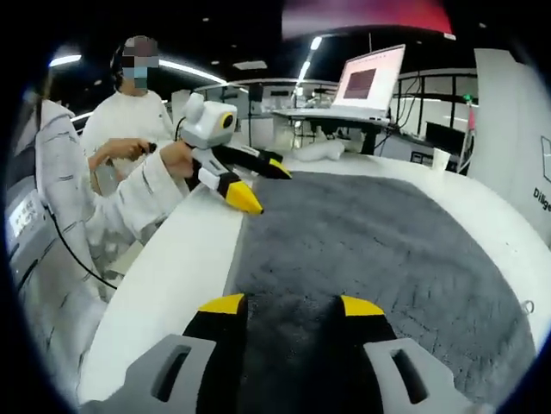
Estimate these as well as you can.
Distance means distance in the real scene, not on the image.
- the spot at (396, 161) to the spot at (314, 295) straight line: 581 millimetres
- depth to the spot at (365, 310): 85 millimetres
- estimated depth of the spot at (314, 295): 125 millimetres
